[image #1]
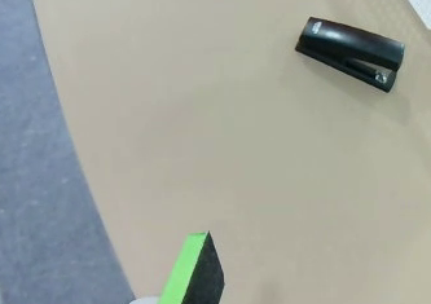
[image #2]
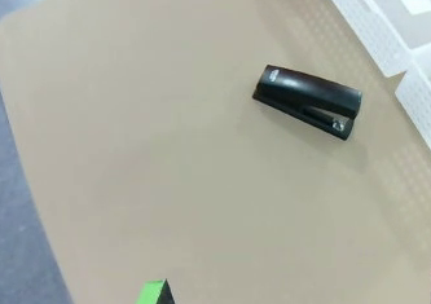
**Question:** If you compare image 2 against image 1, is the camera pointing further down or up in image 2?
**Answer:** up

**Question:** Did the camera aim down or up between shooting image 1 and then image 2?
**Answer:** up

